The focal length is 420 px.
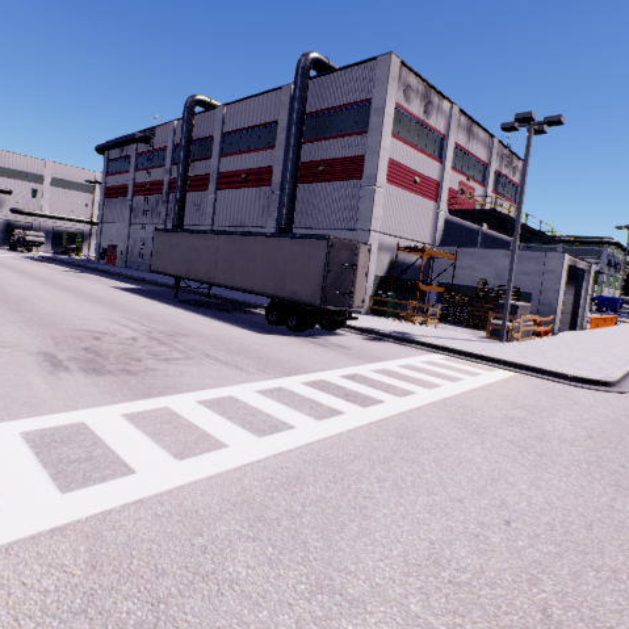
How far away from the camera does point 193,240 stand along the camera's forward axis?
2276 centimetres

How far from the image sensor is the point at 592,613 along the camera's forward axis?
4.01 meters

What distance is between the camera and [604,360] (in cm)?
1788

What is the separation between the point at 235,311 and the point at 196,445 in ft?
50.8

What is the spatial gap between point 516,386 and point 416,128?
784 inches

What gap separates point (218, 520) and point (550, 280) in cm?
2579

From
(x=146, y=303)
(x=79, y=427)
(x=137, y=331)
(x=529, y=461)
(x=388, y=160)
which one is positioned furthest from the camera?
(x=388, y=160)

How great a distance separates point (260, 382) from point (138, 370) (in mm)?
2728

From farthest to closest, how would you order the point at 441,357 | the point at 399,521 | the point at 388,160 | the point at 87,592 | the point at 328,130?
the point at 328,130, the point at 388,160, the point at 441,357, the point at 399,521, the point at 87,592

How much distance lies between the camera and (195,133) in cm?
3648

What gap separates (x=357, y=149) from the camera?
970 inches

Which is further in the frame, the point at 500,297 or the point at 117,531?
the point at 500,297

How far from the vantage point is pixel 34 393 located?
7.27 meters

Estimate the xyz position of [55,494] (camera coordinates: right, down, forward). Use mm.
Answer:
(-2794, 1916, 4573)

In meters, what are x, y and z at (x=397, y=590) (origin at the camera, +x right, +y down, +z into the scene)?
(0.72, 2.40, 3.94)

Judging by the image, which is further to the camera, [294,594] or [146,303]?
[146,303]

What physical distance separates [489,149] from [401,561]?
37183 millimetres

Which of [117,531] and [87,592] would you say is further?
[117,531]

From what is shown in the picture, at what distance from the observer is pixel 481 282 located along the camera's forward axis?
26295mm

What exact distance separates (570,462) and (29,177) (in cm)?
8053

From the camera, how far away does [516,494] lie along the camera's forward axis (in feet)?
19.7

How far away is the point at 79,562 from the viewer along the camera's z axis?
3698 mm

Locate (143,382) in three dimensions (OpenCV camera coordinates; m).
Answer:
(-3.50, 1.36, 8.57)
